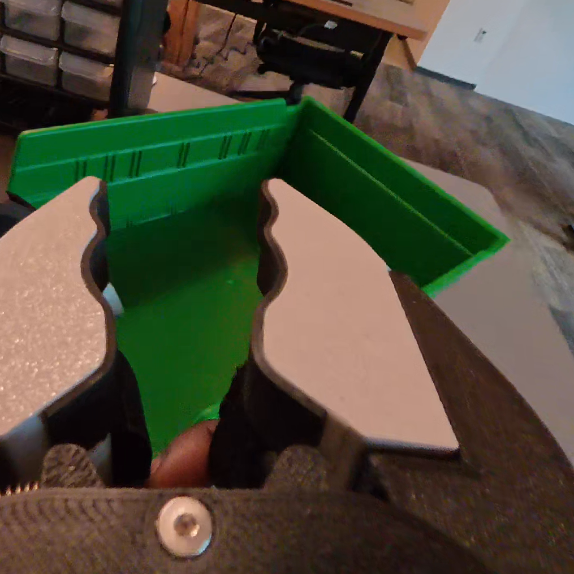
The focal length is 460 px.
Of the surface at 541,85 and the surface at 342,131, the camera is farther from the surface at 541,85.
Between the surface at 143,495 and the surface at 337,51, the greater distance from the camera belongs to the surface at 337,51.
distance from the surface at 330,5 to the surface at 167,272 is roughly 1.54 metres
